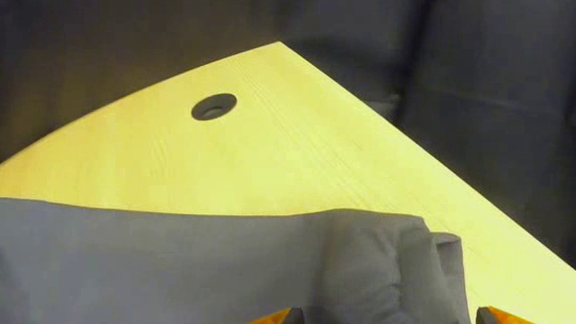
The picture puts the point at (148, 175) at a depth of 32.0 centimeters.
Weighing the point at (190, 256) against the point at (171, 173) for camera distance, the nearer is the point at (190, 256).
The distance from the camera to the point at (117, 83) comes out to 43.2 centimeters.
